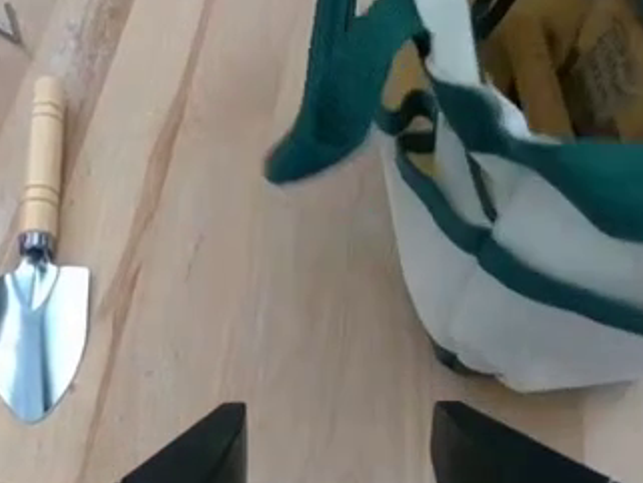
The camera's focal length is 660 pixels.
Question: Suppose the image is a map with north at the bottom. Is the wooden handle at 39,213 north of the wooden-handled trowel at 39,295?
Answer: No

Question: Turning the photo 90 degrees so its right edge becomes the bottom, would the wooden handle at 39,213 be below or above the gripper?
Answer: Above

